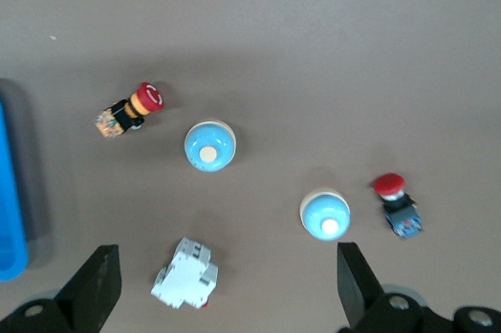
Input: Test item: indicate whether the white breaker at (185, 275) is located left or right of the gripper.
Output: That's left.
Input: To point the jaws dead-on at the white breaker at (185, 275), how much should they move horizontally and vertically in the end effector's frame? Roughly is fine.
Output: Move the gripper 7 cm left and 18 cm down.
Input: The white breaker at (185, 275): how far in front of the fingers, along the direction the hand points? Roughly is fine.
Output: Something like 29 cm.
